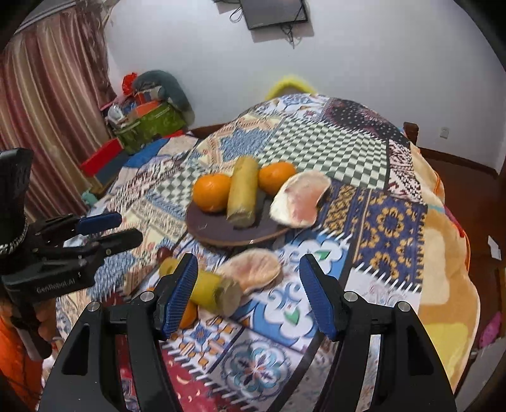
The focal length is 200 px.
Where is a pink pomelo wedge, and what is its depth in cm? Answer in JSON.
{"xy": [294, 205], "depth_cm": 21.6}
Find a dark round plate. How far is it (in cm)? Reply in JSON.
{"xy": [208, 228], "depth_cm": 26.4}
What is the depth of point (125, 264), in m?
0.25
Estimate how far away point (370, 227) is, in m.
0.21
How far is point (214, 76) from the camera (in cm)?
125.3
